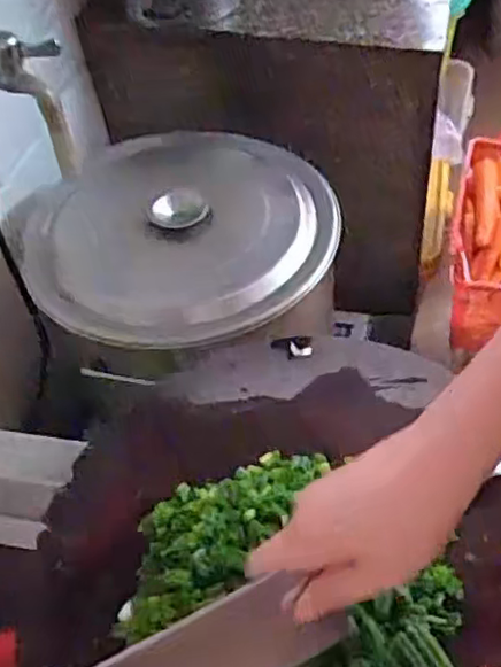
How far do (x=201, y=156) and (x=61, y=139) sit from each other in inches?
6.37

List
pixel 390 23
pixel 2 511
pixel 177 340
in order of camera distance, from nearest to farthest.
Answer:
pixel 2 511, pixel 177 340, pixel 390 23

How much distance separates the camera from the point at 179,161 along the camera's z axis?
2.986 ft

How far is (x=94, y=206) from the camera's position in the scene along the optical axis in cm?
84.6

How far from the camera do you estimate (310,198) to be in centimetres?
82.0

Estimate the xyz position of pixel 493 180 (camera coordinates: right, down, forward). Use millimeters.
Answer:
(420, -264, 1251)

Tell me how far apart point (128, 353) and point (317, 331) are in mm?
483

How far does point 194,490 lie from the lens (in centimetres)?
51.6

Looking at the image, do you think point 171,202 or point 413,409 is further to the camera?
point 171,202

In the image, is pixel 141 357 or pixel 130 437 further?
pixel 141 357

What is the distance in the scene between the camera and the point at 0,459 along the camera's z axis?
61.6 centimetres

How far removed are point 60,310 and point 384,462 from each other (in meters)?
0.494

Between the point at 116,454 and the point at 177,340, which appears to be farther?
the point at 177,340

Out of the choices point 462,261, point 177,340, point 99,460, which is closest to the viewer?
point 99,460

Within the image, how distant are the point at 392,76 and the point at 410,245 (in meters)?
0.378

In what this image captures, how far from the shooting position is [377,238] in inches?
51.14

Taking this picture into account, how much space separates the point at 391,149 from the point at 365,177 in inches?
2.48

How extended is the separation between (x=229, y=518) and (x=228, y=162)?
54.0 centimetres

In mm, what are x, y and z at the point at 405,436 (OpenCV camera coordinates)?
(79, 53, 379)

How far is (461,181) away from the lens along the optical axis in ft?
4.087

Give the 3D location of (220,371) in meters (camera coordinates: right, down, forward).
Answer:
(-0.022, 0.028, 0.583)

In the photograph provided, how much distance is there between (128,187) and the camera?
0.878 meters

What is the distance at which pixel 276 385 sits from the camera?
57.8 cm
